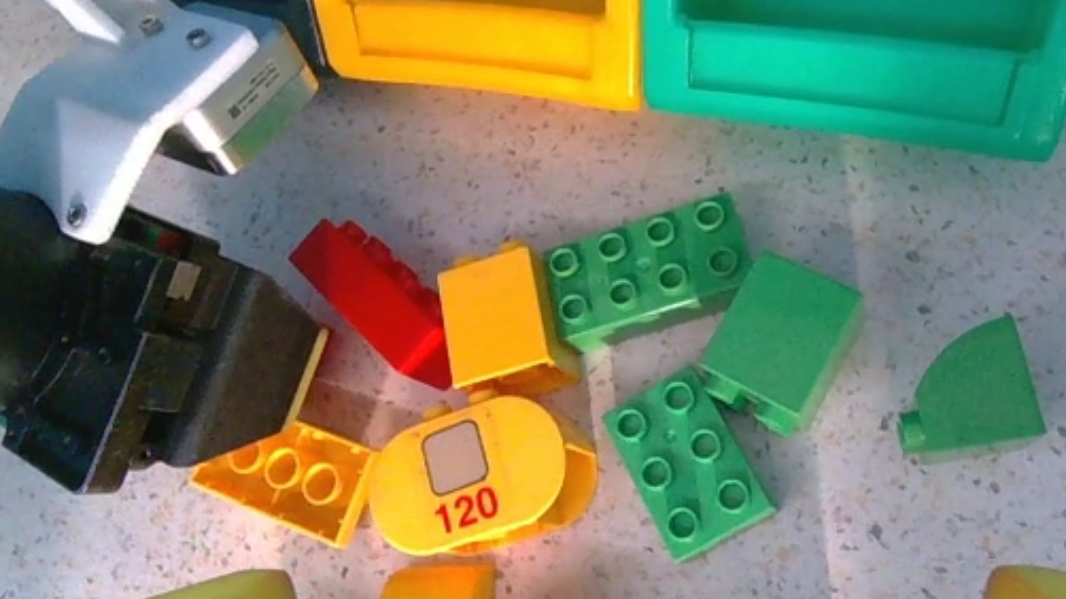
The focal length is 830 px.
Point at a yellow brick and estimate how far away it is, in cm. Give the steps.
Location: (506, 347)
Edges: (449, 350), (552, 309)
Apparent size = √((552 − 449)² + (350 − 309)²) = 111 px
Physical size ≈ 3.4 cm
Distance from the camera = focal length × physical size / apparent size = 830 × 3.4 / 111 = 25.4 cm
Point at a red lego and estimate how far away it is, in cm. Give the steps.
Location: (351, 268)
Edges: (359, 330), (413, 273)
Apparent size = √((413 − 359)² + (330 − 273)²) = 79 px
Physical size ≈ 2.5 cm
Distance from the camera = focal length × physical size / apparent size = 830 × 2.5 / 79 = 26.3 cm
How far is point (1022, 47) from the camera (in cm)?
23.0
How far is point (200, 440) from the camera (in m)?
0.231
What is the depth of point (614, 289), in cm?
25.8
